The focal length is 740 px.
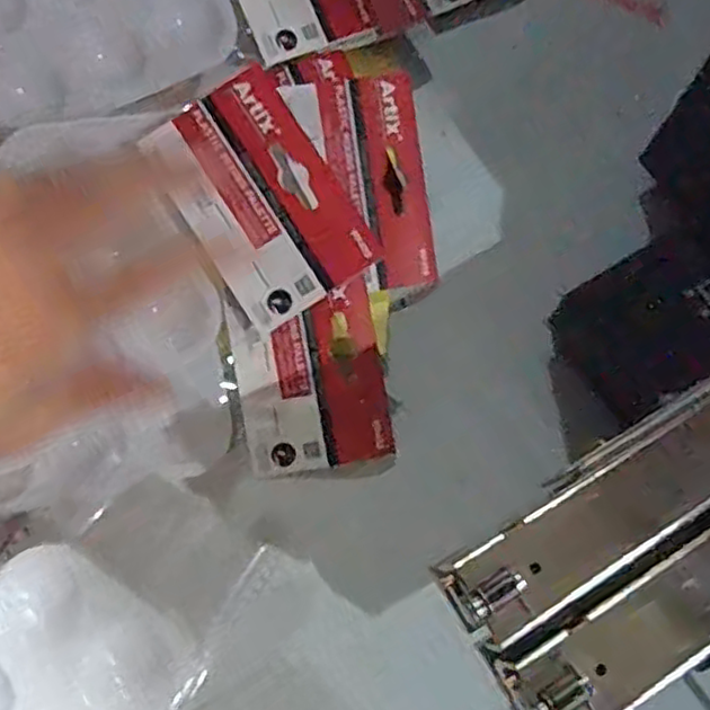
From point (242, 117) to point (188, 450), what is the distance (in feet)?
0.480

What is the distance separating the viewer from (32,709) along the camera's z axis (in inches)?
11.13

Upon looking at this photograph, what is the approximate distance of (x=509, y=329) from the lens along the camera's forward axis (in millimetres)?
354

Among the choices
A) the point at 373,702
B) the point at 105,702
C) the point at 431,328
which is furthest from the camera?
the point at 431,328

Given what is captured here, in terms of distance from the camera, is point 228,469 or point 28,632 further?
point 228,469

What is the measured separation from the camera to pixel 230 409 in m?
0.326

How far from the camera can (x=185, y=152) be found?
0.308 meters

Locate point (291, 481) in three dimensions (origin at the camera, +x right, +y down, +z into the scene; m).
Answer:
(-0.028, 0.055, 0.332)

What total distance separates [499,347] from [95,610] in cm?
20.5

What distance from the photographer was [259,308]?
317mm

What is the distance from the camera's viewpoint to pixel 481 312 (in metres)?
0.355

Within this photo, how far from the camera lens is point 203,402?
1.051ft

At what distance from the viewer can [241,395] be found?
32.7cm

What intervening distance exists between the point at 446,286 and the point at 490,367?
0.044 metres

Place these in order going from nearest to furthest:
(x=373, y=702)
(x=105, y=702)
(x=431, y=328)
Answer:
(x=105, y=702)
(x=373, y=702)
(x=431, y=328)

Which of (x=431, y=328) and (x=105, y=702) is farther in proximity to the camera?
(x=431, y=328)

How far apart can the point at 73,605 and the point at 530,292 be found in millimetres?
240

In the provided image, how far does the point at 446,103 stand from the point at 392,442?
18.2 cm

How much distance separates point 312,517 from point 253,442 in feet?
0.138

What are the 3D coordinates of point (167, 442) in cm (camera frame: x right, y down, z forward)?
(-8.2, 3.8, 32.6)

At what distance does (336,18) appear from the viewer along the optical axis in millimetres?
359

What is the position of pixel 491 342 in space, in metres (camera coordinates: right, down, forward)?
(0.065, -0.007, 0.352)

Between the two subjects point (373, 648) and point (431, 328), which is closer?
point (373, 648)
